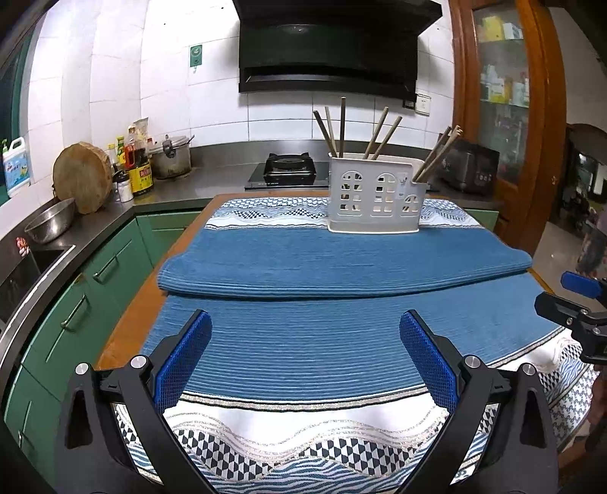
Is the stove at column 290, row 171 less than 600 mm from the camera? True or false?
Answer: False
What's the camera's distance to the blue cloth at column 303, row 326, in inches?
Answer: About 10.3 in
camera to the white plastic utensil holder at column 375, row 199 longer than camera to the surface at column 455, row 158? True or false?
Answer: False
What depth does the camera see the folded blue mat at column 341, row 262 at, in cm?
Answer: About 36.0 cm
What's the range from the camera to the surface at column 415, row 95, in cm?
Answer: About 94.7 cm
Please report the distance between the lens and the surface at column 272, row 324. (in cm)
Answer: About 26.5 cm
